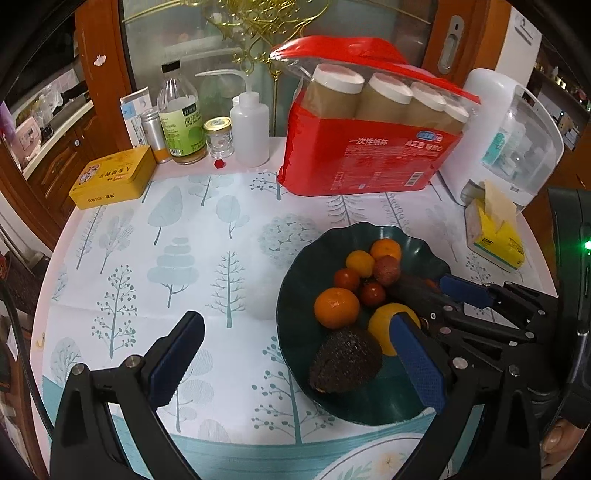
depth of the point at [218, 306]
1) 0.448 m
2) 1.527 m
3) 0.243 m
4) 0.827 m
3
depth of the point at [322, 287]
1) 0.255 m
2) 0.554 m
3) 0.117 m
1
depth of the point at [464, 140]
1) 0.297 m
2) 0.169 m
1
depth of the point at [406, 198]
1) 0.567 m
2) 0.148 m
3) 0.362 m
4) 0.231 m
3
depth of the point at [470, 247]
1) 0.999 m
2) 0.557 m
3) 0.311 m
3
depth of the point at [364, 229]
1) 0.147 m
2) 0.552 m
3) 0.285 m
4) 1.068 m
3
